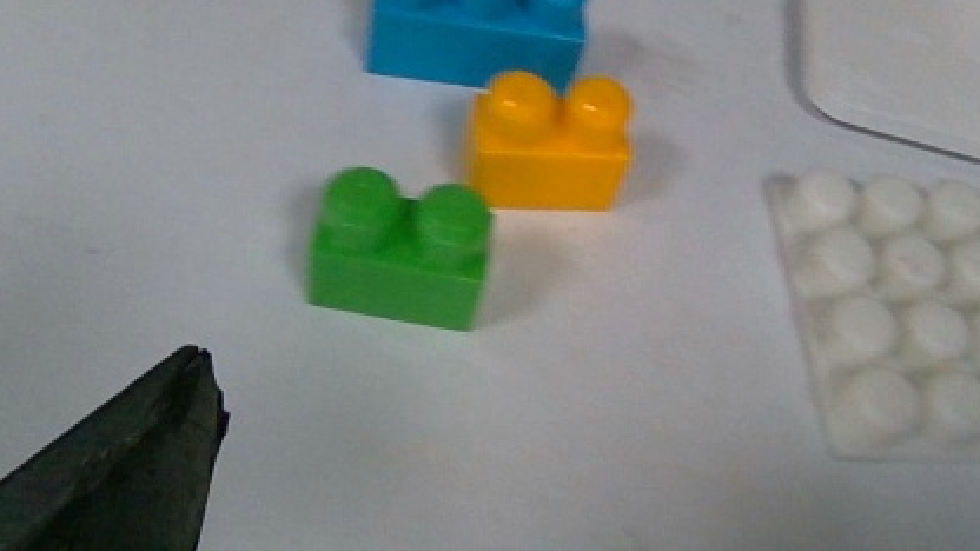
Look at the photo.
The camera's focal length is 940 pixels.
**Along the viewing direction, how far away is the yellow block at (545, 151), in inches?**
~14.7 in

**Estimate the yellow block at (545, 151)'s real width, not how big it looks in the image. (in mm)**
~66 mm

